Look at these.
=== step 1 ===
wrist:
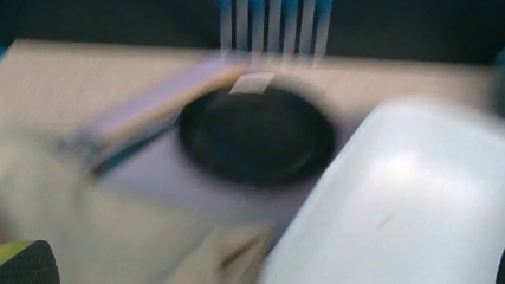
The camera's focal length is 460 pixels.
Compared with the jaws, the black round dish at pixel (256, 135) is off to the left.
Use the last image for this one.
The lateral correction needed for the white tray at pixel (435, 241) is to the right.
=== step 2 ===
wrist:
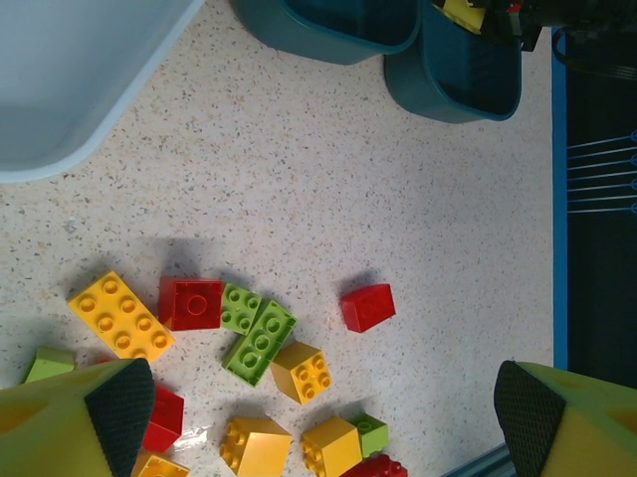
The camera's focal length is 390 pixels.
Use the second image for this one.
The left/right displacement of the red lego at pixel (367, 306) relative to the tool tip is 40 millimetres right.
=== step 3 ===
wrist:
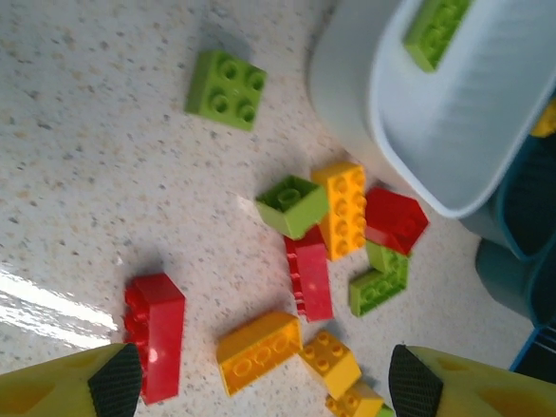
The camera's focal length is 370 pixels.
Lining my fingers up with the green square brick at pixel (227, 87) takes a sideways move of 19 millimetres left.
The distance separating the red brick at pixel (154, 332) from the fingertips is 110 millimetres.
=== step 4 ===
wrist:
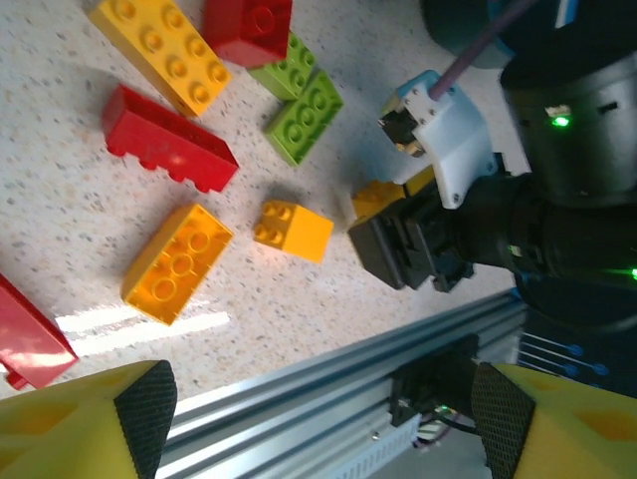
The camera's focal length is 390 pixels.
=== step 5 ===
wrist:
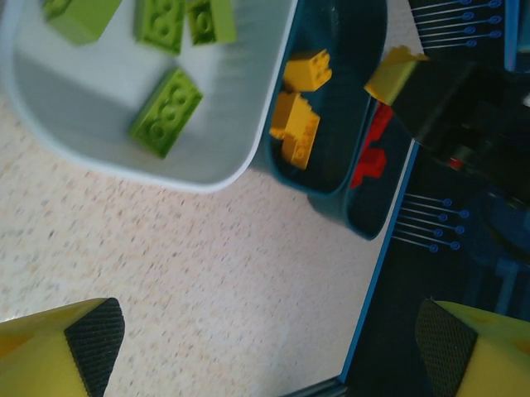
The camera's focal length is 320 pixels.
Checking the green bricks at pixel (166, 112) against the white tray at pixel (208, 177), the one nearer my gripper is the white tray.
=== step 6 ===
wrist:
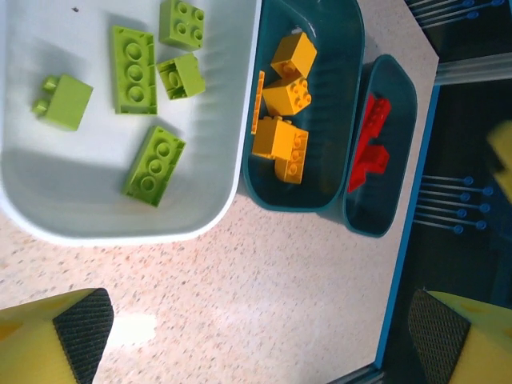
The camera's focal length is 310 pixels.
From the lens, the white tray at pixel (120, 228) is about 214 millimetres away.
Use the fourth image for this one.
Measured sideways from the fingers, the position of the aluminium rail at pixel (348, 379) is 25 millimetres right.
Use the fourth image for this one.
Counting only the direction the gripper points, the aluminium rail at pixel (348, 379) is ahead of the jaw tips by 208 millimetres.
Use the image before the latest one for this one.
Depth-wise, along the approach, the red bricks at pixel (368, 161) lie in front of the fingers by 397 millimetres.
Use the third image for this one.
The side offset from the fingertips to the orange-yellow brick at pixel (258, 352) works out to 4 millimetres left.
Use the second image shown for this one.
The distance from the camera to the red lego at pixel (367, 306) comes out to 358 millimetres.
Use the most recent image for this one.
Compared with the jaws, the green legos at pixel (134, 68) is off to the left.
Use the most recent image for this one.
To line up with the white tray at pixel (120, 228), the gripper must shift left.
